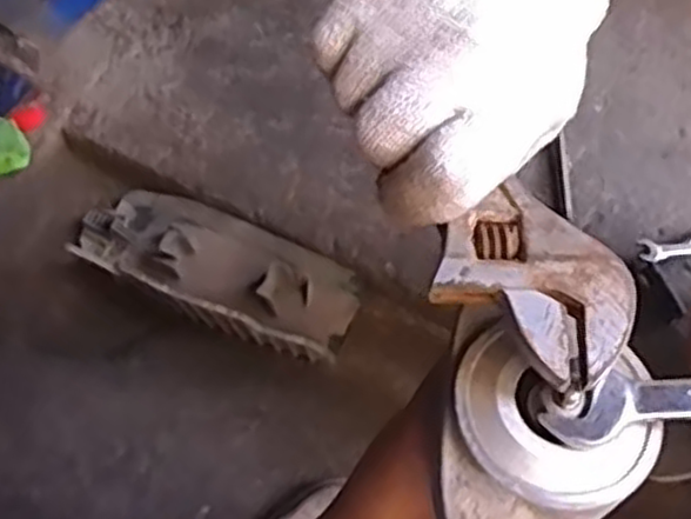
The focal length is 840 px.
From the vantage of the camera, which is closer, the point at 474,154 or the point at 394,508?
the point at 474,154

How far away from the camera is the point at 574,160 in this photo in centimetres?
135.6

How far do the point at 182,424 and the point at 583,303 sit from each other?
0.852m

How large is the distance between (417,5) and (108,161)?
43.12 inches

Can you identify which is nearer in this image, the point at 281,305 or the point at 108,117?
the point at 281,305

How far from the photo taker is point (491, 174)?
0.287 m

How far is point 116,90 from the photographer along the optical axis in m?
1.400

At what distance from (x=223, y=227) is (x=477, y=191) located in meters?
0.996

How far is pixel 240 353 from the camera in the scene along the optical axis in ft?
3.779

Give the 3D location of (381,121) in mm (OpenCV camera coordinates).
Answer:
(12, -47, 289)

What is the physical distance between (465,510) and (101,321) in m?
1.020

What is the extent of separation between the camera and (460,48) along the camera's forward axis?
0.943 feet

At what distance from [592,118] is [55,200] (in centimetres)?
88.6

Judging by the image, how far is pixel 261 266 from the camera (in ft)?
4.026

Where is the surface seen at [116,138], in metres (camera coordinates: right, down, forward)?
(-0.363, -0.192, 1.330)

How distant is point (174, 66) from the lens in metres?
1.447

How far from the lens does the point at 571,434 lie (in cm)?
27.7

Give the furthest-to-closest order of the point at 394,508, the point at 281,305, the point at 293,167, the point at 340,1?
1. the point at 293,167
2. the point at 281,305
3. the point at 394,508
4. the point at 340,1

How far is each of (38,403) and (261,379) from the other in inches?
11.19

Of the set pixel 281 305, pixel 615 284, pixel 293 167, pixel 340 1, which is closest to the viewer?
pixel 615 284

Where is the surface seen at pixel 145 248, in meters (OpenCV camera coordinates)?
(-0.307, -0.016, 1.277)

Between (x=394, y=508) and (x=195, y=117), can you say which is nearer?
(x=394, y=508)

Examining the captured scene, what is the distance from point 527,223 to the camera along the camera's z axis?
29.3cm
